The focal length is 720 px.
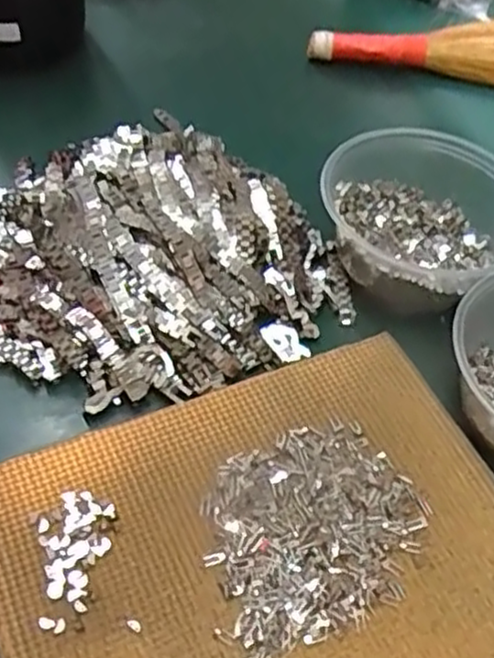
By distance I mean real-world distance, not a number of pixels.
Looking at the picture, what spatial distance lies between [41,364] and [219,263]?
11.8cm

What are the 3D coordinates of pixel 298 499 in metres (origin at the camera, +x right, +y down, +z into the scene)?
(0.027, 0.089, 0.365)

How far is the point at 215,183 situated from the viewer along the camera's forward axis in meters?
0.458

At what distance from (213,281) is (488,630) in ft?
0.791

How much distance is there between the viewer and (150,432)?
39.1 cm

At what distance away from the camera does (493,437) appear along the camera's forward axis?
0.392 metres

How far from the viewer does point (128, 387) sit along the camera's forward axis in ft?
1.324

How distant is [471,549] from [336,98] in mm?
437

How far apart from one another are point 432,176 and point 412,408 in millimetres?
461

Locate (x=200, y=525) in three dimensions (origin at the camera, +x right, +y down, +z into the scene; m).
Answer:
(-0.024, 0.101, 0.359)

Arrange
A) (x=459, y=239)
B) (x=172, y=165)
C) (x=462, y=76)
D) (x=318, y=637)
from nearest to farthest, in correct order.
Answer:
(x=318, y=637)
(x=172, y=165)
(x=459, y=239)
(x=462, y=76)

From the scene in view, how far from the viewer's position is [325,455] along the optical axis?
1.254 ft

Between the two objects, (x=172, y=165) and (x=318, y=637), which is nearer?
(x=318, y=637)

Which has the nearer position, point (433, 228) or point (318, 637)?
point (318, 637)

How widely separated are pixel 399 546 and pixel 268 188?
240 millimetres

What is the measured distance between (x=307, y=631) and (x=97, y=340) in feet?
0.620

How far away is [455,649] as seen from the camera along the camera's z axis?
1.082 ft

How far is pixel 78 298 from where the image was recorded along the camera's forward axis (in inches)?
16.05

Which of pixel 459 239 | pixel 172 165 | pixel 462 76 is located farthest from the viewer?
pixel 462 76

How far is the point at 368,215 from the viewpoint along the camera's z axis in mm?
500

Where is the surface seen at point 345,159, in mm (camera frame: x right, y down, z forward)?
(65, -109, 476)

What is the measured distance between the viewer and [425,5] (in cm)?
72.7

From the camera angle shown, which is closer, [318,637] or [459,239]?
[318,637]
